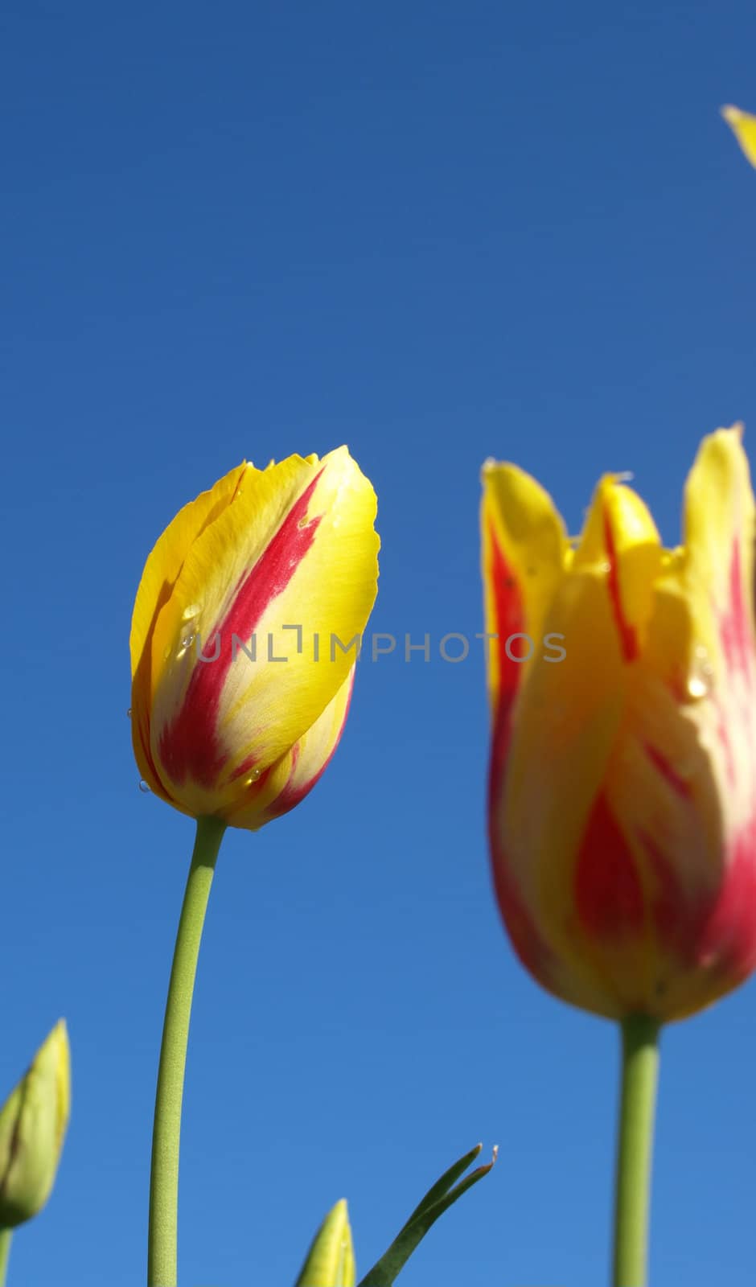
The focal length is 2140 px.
length (the striped tulip petal at x=249, y=631): 6cm
gripper opening for the striped tulip petal at x=249, y=631: 3cm
the striped tulip petal at x=249, y=631 camera depth: 31cm
